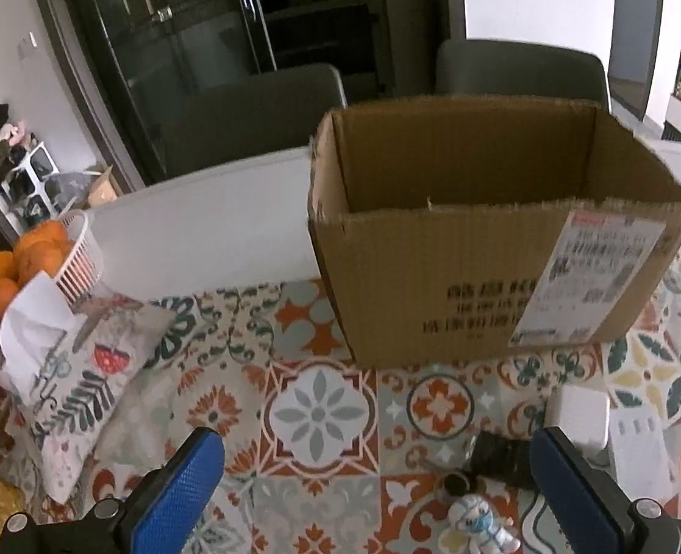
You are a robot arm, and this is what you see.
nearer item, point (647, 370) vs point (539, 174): point (647, 370)
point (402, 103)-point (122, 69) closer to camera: point (402, 103)
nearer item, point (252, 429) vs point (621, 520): point (621, 520)
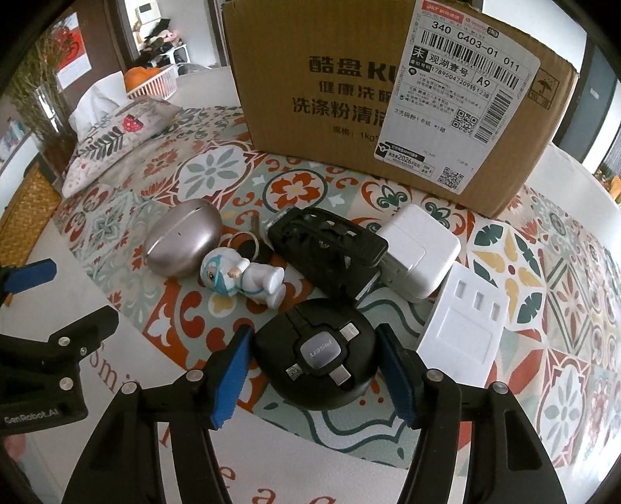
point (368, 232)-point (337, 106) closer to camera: point (368, 232)
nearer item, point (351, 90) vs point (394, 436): point (394, 436)
